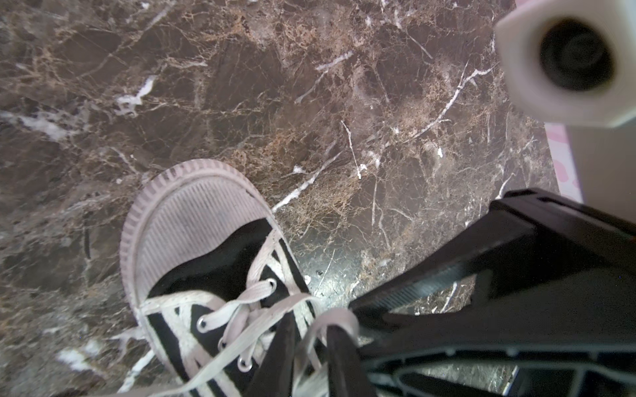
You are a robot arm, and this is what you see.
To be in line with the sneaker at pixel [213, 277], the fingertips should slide 5 cm to the left.
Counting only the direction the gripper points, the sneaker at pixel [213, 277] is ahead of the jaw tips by 4 cm.
